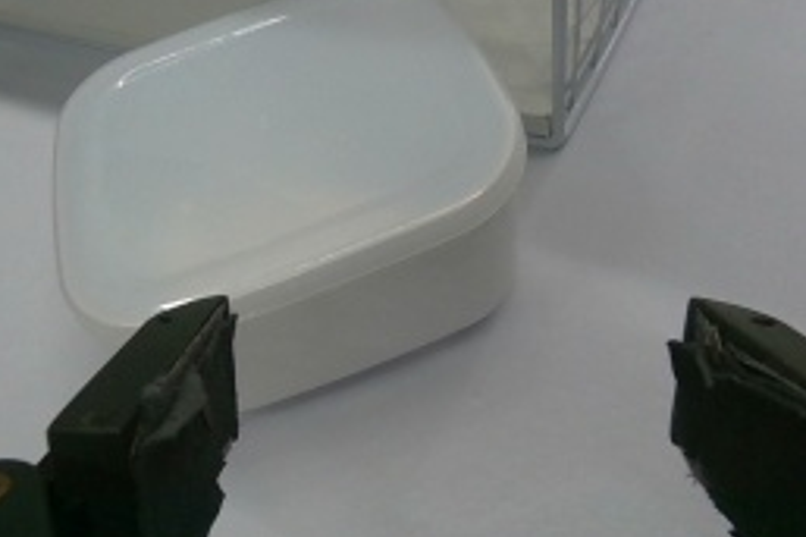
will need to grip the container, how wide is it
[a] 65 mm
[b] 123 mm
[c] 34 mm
b
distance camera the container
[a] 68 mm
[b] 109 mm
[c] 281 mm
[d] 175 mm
d
